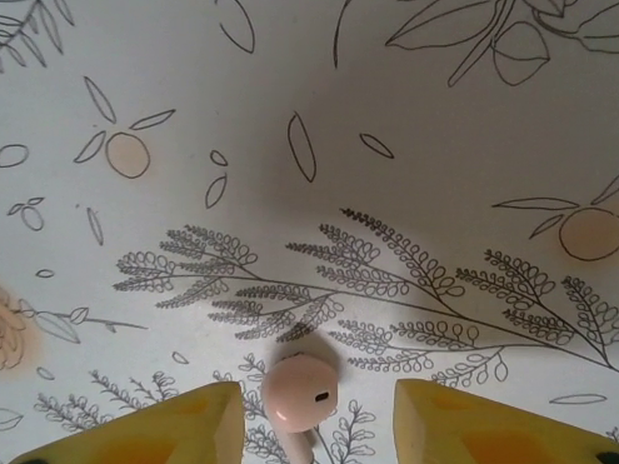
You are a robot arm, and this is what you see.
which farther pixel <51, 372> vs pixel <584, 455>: Pixel <51, 372>
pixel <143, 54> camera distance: 3.4 inches
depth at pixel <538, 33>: 3.0 inches
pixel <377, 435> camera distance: 4.6 inches
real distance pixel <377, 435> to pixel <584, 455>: 2.4 inches
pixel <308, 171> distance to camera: 3.6 inches
